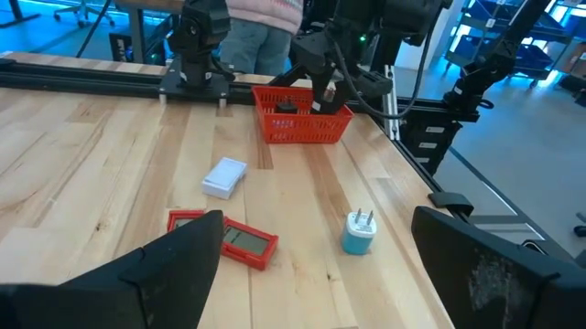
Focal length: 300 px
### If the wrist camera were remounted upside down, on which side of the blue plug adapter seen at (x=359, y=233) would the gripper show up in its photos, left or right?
Right

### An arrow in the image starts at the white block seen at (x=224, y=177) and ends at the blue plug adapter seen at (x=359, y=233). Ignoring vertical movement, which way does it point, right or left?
Right

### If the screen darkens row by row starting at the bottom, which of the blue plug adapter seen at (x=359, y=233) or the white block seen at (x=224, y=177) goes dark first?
The blue plug adapter

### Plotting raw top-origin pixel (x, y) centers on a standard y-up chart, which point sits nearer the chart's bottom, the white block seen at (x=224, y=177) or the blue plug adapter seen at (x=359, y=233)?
The white block

